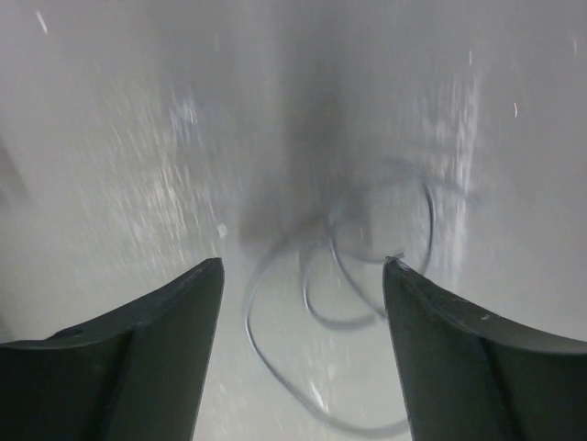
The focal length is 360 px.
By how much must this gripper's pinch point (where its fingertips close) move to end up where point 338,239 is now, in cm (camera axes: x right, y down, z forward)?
(1.8, -1.1, 1.5)

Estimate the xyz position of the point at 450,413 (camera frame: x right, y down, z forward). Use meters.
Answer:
(0.035, 0.044, 0.081)

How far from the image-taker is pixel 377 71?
137mm

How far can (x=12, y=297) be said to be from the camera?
0.185 meters

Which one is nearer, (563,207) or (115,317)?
(115,317)

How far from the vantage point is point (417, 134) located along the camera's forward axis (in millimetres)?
145

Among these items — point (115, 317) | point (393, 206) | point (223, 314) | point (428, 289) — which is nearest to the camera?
point (115, 317)

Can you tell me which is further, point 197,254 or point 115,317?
point 197,254

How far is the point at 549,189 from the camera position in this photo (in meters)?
0.151

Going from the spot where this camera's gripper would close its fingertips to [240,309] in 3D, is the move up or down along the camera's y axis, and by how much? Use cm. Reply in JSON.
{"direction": "down", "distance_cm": 2.5}

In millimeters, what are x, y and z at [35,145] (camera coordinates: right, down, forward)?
(-114, -33, 154)

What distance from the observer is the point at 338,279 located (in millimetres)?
173

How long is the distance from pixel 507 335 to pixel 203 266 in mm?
99

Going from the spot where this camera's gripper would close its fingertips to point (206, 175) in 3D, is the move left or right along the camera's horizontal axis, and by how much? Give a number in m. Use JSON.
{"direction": "left", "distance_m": 0.041}

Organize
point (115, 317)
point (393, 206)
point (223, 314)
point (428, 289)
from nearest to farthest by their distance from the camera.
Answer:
1. point (115, 317)
2. point (428, 289)
3. point (393, 206)
4. point (223, 314)

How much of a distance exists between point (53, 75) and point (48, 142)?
28 millimetres

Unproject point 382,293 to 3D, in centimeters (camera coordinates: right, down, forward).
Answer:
(4.1, 3.5, 17.5)

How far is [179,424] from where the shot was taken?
101 millimetres

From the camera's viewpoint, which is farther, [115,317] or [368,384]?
[368,384]

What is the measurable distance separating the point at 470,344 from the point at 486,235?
0.342 feet

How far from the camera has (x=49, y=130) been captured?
151 millimetres

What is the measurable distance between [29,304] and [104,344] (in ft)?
0.538

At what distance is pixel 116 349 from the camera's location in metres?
0.068

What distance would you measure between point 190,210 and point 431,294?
10.9 centimetres

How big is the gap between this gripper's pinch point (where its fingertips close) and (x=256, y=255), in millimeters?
29

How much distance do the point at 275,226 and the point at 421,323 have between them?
0.081m

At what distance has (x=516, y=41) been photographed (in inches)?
5.15
